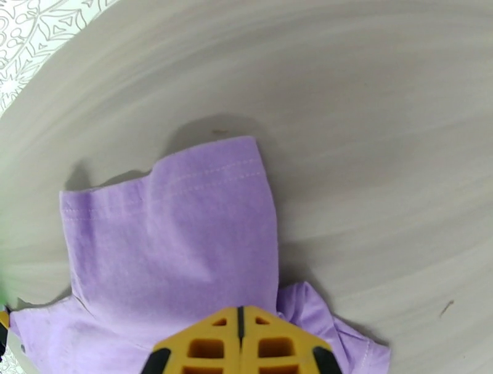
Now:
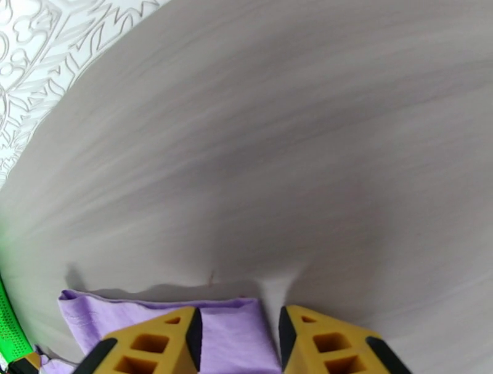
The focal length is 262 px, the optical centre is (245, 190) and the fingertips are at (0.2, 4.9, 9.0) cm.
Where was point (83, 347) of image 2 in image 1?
[71, 248]
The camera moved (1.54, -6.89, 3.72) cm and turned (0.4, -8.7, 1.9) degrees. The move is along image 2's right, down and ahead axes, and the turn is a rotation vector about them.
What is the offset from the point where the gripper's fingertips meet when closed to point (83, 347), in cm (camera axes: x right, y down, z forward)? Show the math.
In image 1: (71, 248)
Lens distortion: too large to triangulate
Depth ≈ 13.8 cm
Right of the camera ≈ -12.5 cm
Down from the camera ≈ 12.2 cm
From the fingertips = (right, down, depth) - fingertips = (-12.5, 12.2, 13.8) - (0.2, 4.9, 9.0) = (-12.7, 7.3, 4.8) cm
Is that point where the fingertips would close? no
